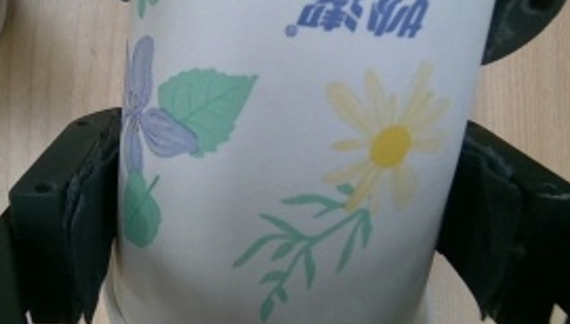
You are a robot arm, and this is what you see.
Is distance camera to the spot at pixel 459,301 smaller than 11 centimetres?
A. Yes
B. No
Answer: B
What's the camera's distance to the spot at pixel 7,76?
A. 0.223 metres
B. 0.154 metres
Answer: B
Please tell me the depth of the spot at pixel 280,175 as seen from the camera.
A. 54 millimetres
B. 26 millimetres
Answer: A
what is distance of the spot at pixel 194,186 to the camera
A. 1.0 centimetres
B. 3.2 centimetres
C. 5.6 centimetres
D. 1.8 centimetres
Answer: C
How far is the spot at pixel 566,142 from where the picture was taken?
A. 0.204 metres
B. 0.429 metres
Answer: A
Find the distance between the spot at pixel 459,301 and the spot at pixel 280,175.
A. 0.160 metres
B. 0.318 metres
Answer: A
